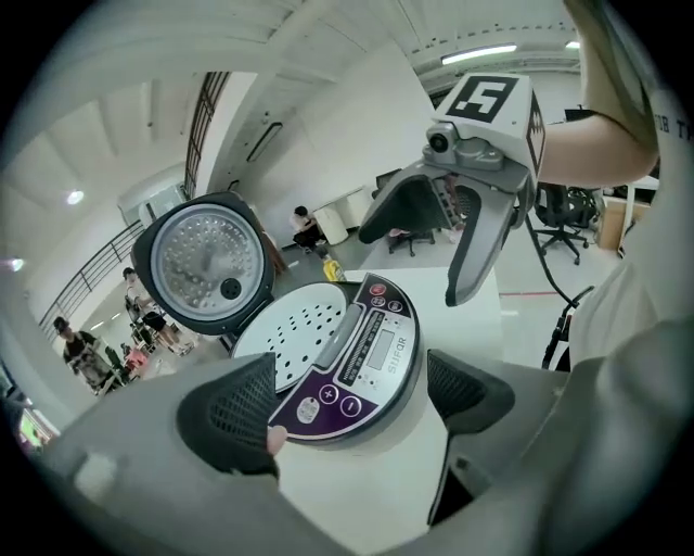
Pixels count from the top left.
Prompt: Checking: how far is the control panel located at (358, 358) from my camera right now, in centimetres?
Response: 13.3 cm

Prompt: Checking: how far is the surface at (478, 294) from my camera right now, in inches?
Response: 14.1 in

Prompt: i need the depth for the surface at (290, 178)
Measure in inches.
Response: 121.9 in

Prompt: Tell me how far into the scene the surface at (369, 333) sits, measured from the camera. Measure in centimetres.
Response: 15.1 cm

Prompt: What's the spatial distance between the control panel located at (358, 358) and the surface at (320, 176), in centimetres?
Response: 328.5 cm

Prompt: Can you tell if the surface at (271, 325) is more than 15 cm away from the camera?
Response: Yes

